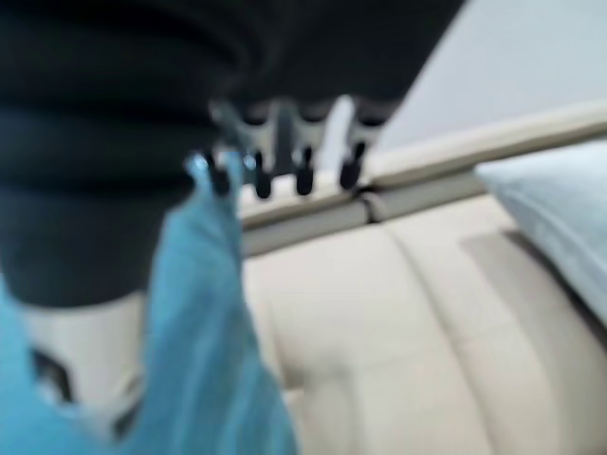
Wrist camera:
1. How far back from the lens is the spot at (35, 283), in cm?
roughly 6.1 centimeters
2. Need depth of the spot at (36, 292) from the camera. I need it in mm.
roughly 62 millimeters
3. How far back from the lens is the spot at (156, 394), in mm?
roughly 94 millimeters
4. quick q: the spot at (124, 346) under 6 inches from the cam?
yes
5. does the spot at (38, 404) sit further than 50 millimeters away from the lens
yes
